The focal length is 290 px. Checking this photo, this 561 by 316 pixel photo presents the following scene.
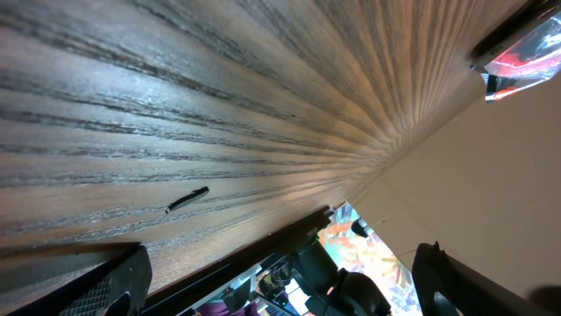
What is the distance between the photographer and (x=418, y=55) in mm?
113

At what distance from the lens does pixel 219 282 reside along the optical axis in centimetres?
23.9

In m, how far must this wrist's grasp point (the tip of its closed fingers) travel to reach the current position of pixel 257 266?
0.209

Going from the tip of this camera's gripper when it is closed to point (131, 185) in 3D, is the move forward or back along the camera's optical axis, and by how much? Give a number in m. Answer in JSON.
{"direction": "back", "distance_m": 0.034}

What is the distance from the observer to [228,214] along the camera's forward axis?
13.5 cm

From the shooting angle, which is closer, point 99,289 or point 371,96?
point 99,289

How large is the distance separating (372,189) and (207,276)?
2.151 ft

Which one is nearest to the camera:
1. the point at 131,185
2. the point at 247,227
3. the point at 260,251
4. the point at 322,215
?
the point at 131,185

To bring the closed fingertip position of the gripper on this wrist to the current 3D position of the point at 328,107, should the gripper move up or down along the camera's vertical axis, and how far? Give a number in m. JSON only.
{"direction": "up", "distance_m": 0.051}

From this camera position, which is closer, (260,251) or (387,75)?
(387,75)

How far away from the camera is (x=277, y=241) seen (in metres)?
0.334

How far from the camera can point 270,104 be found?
2.76 inches

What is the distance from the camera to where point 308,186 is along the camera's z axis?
21.5 cm

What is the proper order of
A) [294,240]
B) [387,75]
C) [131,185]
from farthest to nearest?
[294,240]
[387,75]
[131,185]

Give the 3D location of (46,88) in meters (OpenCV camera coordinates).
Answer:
(-0.027, -0.008, 0.033)

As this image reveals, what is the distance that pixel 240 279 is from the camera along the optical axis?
26.8 centimetres

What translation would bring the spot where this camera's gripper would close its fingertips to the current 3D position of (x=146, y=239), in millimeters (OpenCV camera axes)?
(-44, -7, -1)

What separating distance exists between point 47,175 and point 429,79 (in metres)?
0.184

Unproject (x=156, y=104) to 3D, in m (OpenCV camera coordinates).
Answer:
(-0.020, -0.009, 0.046)

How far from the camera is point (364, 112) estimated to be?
136 mm

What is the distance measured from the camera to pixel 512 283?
64.9cm

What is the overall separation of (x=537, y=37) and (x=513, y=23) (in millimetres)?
16

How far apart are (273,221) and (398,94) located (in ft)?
0.495

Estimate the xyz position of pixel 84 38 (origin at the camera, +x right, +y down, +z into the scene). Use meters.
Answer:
(-0.022, -0.013, 0.031)

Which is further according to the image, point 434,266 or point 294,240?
point 294,240

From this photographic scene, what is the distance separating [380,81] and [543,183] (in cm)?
73.7

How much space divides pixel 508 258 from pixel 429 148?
30.6 cm
